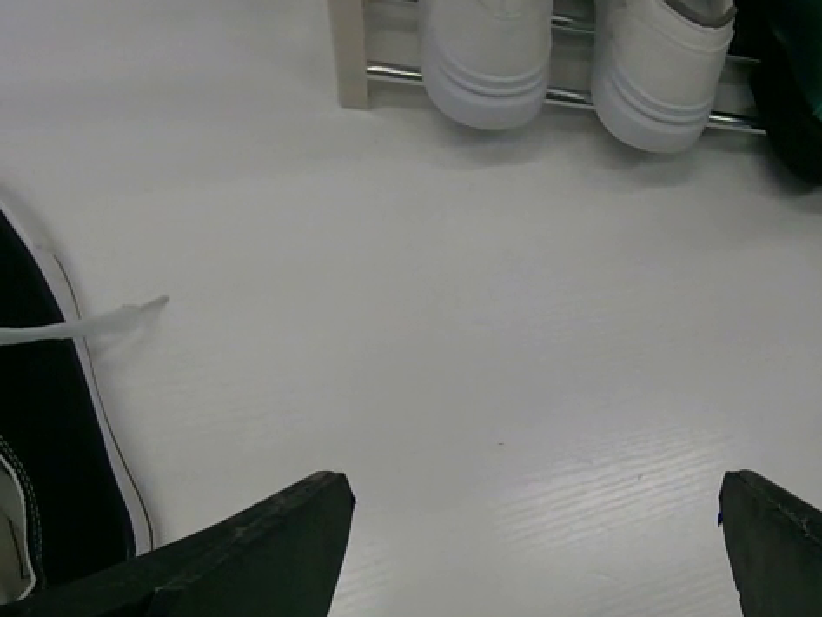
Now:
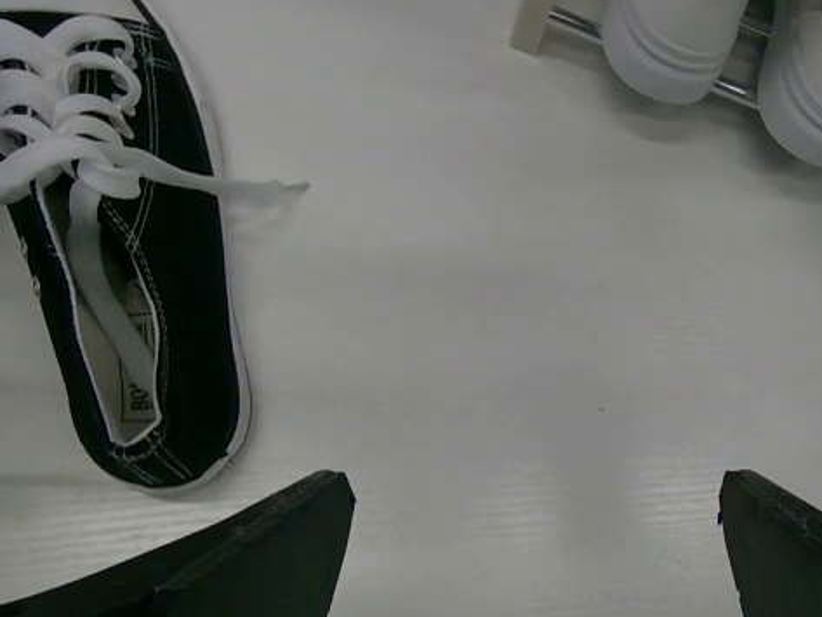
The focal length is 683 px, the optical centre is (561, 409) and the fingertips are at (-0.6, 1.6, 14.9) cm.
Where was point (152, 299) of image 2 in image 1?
[10, 464]
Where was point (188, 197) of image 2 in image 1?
[34, 350]
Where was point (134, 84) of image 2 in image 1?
out of view
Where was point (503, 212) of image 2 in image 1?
[367, 273]
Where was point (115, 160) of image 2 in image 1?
out of view
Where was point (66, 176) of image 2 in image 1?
out of view
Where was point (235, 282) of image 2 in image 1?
[111, 413]
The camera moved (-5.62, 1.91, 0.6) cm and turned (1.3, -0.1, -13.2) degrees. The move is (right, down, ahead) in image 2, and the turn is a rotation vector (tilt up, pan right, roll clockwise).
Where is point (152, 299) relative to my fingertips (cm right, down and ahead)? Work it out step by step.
In image 1: (10, 464)
Lens distortion: small
Without the rotation = (10, 464) rotated by (-1.3, 0.1, 13.2) degrees = (12, 352)
Disparity in x = 12 - 152 = -140 px
Pixels from centre = 12 - 561 = -549 px
Depth = (focal length * move right - pixels from centre * move ahead) / disparity = (683 * (-5.62) - (-549) * 0.6) / (-140) = (-3838.46 - (-329.4)) / (-140) = -3509.06 / (-140) = 25.1 cm
Right of the camera ~ -15.2 cm
Down from the camera ~ -4.1 cm
Offset = (right, down, depth) - fingertips = (-15.2, -4.1, 25.1) - (-0.6, 1.6, 14.9) = (-14.6, -5.7, 10.2) cm
Is that point where the fingertips would close? no
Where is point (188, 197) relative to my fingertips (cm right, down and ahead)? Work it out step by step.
In image 1: (34, 350)
Lens distortion: small
Without the rotation = (34, 350) rotated by (-1.3, 0.1, 13.2) degrees = (63, 248)
Disparity in x = 63 - 188 = -125 px
Pixels from centre = 63 - 561 = -498 px
Depth = (focal length * move right - pixels from centre * move ahead) / disparity = (683 * (-5.62) - (-498) * 0.6) / (-125) = (-3838.46 - (-298.8)) / (-125) = -3539.66 / (-125) = 28.3 cm
Right of the camera ~ -15.6 cm
Down from the camera ~ -8.9 cm
Offset = (right, down, depth) - fingertips = (-15.6, -8.9, 28.3) - (-0.6, 1.6, 14.9) = (-15.0, -10.5, 13.4) cm
Is that point where the fingertips would close? no
